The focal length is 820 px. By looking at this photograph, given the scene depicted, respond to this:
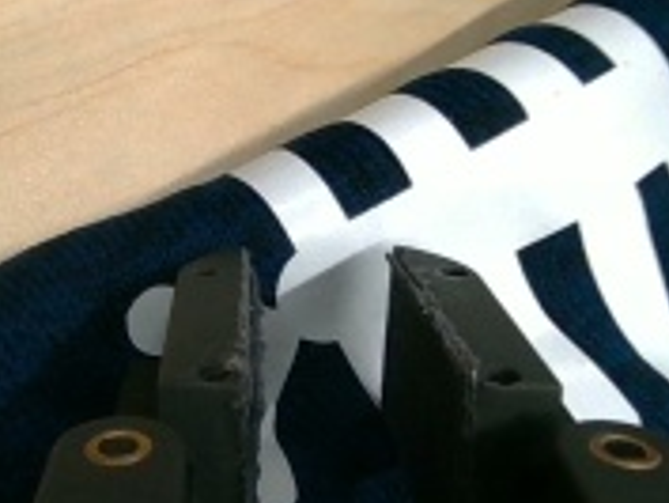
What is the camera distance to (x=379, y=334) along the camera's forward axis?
0.364ft

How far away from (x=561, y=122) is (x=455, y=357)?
73 millimetres

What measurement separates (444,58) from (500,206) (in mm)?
62

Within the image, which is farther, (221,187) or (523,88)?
(523,88)

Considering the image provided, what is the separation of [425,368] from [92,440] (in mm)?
36

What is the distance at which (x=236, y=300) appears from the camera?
87mm

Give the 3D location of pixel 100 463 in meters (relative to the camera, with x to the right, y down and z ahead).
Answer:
(-0.019, 0.017, 0.064)

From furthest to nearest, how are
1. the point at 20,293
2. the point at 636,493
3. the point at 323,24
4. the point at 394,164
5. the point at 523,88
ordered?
the point at 323,24 > the point at 523,88 > the point at 394,164 > the point at 20,293 > the point at 636,493

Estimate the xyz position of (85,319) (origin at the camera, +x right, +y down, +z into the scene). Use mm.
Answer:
(-29, 8, 92)

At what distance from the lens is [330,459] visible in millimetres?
102

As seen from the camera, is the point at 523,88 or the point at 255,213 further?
the point at 523,88

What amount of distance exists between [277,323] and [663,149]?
0.084 m

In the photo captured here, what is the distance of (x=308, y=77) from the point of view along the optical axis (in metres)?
0.157

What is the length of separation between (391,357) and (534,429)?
1.09 inches

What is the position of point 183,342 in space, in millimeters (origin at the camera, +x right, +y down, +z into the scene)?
(-15, 9, 78)

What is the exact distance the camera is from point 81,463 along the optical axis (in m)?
0.064

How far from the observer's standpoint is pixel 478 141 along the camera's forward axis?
0.122 meters

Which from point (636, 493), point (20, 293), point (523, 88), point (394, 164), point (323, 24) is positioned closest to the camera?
point (636, 493)

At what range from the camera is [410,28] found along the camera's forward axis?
0.174 meters

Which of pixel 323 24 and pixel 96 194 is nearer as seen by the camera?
pixel 96 194

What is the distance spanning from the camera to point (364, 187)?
0.360 feet

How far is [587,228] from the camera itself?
0.133 metres
